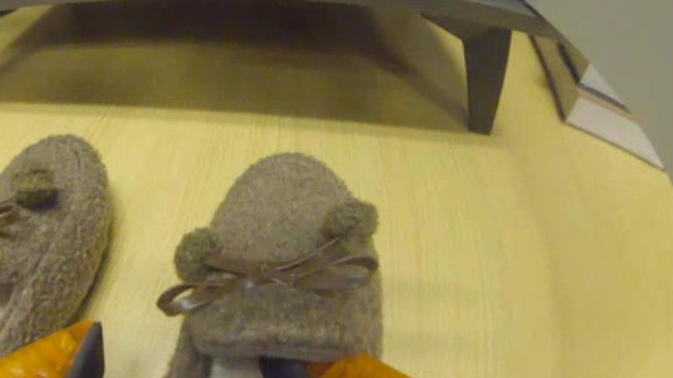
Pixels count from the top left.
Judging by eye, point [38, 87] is 26.8 cm from the camera.
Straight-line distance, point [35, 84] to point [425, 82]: 36.2 cm.
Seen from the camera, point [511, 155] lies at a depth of 32.9 cm.
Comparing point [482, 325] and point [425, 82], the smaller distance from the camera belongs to point [482, 325].
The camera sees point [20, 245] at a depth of 12.2 cm.
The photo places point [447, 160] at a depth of 30.5 cm.
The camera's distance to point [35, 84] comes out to 27.0 cm.
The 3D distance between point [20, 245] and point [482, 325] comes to 25.3 cm.
